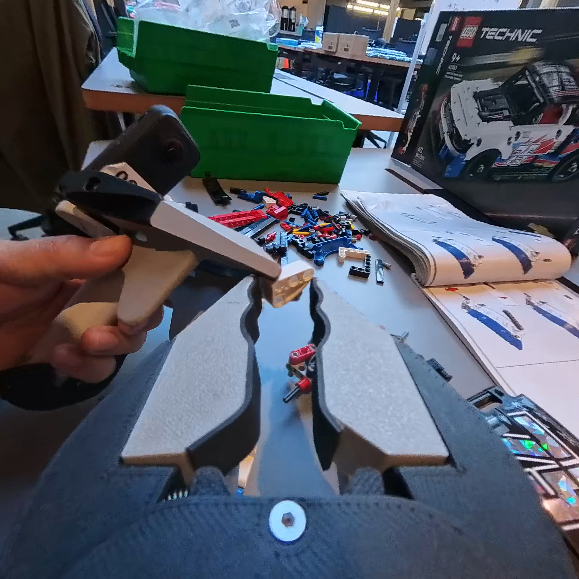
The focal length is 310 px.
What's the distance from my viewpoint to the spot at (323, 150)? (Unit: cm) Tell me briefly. In camera coordinates, the spot at (323, 150) has a depth of 53.6cm.
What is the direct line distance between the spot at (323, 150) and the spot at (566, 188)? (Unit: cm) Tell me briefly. The estimated distance from the spot at (566, 188) to the spot at (323, 150) is 35.1cm.
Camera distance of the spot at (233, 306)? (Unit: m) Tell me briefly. The depth of the spot at (233, 306) is 0.111m.
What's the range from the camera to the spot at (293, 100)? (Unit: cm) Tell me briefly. Along the camera's viewing axis, the spot at (293, 100) is 66.1cm out.
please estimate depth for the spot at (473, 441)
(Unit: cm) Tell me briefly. The estimated depth of the spot at (473, 441) from the camera is 6.5cm.
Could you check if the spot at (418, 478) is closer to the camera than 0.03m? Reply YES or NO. NO
